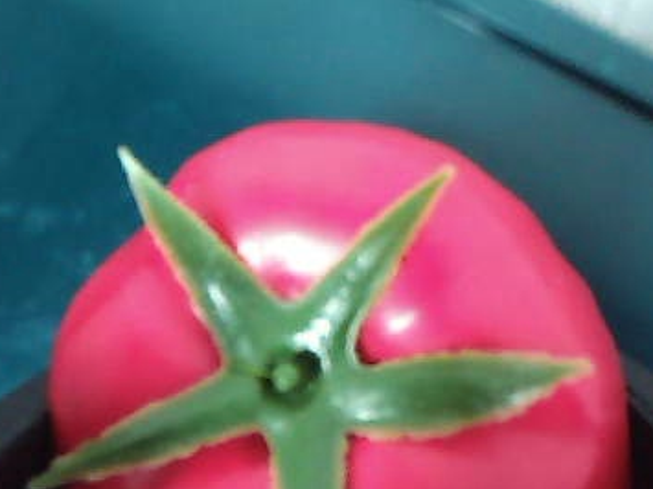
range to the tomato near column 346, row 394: 3.3 in
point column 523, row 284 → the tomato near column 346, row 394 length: 0.9 in
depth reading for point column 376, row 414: 3.2 in
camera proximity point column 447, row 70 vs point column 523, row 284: Point column 523, row 284
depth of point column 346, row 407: 3.3 in
